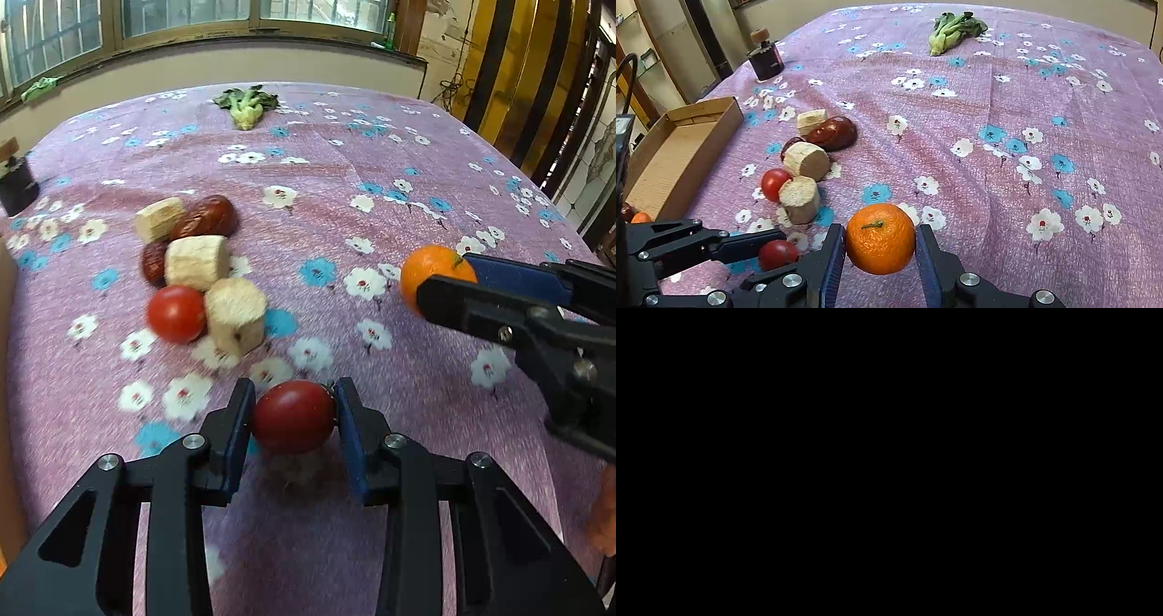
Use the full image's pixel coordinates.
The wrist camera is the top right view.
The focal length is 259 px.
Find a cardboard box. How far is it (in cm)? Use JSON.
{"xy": [681, 152], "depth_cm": 31.4}
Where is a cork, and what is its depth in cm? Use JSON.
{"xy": [760, 35], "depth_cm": 38.8}
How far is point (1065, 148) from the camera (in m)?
0.192
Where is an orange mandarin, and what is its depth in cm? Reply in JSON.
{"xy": [881, 239], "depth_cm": 11.5}
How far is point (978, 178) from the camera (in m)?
0.186
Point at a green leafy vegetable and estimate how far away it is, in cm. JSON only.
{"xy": [952, 33], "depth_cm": 36.0}
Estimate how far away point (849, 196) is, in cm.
20.9
